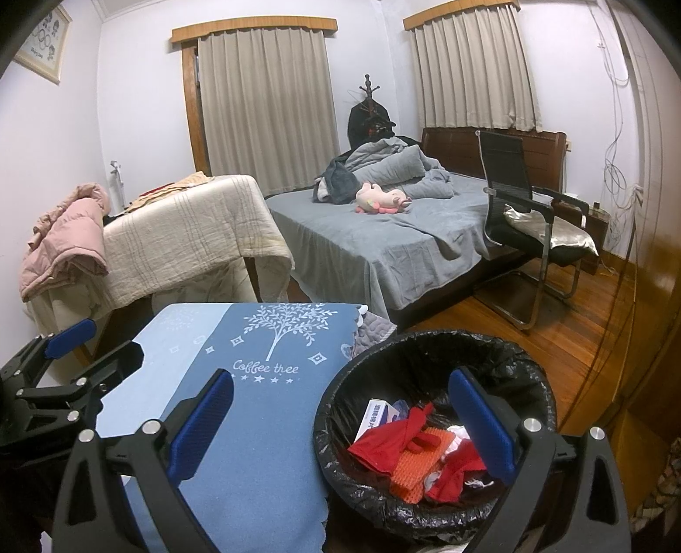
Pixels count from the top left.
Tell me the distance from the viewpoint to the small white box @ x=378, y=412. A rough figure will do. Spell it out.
Thirty-eight centimetres.

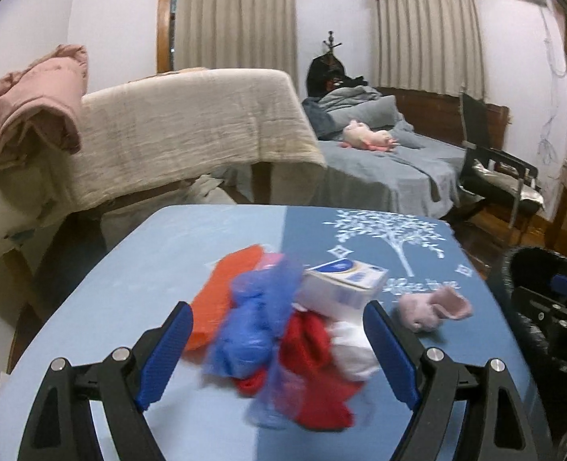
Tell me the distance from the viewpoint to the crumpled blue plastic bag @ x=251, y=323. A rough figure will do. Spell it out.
Sixteen centimetres.

